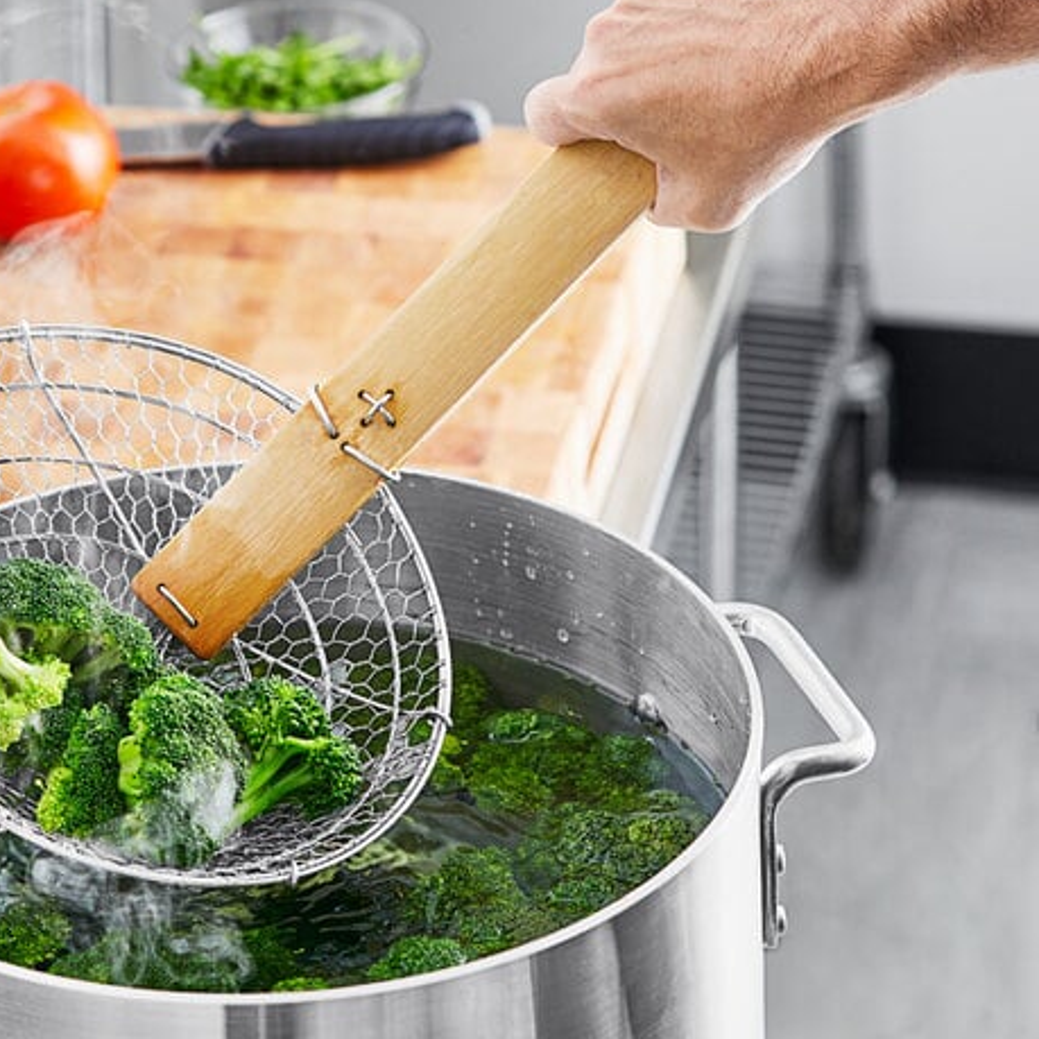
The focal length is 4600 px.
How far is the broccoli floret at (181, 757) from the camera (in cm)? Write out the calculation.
Edges: (181, 673), (181, 866)
True size: about 7.3 cm
Apparent size = 866 - 673 = 193 px
Depth = focal length * true size / apparent size = 4600 * 7.3 / 193 = 174.0 cm
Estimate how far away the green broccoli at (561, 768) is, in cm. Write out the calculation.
Edges: (441, 761), (650, 742)
True size: about 8.3 cm
Apparent size = sqrt((650 - 441)^2 + (761 - 742)^2) = 210 px
Depth = focal length * true size / apparent size = 4600 * 8.3 / 210 = 181.8 cm
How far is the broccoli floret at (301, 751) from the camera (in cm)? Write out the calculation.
Edges: (261, 677), (261, 817)
True size: about 5.4 cm
Apparent size = 817 - 677 = 140 px
Depth = focal length * true size / apparent size = 4600 * 5.4 / 140 = 177.4 cm
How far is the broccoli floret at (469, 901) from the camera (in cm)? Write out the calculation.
Edges: (405, 915), (546, 916)
True size: about 5.4 cm
Apparent size = sqrt((546 - 405)^2 + (916 - 915)^2) = 141 px
Depth = focal length * true size / apparent size = 4600 * 5.4 / 141 = 176.2 cm
